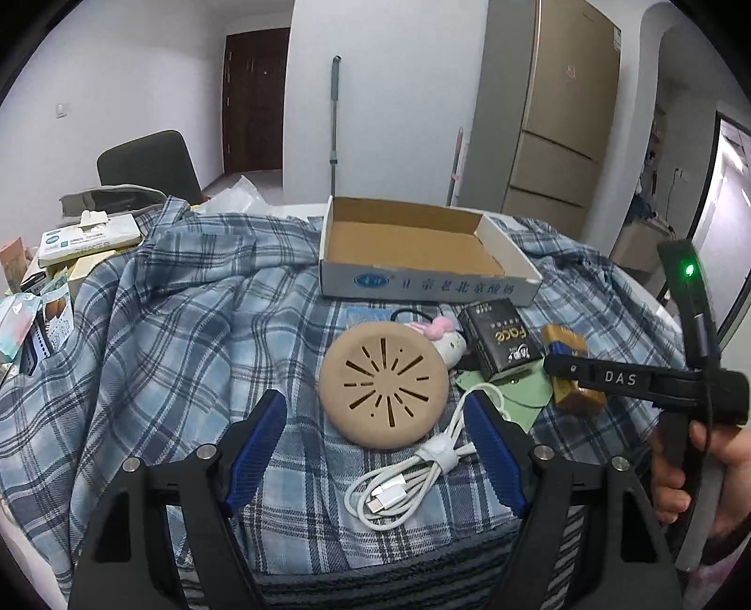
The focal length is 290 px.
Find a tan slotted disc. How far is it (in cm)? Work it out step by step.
Pixel: (384, 377)
Edges: (347, 330), (419, 438)
Apparent size = sqrt((419 - 347)^2 + (438 - 330)^2) = 130 px
Actual size ≈ 8.0 cm
Distance = focal length * actual size / apparent size = 290 * 8.0 / 130 = 17.8 cm
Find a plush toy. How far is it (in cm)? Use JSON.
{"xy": [441, 333], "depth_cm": 20.4}
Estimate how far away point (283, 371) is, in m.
0.186
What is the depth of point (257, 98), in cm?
270.8
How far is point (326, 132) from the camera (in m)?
1.155
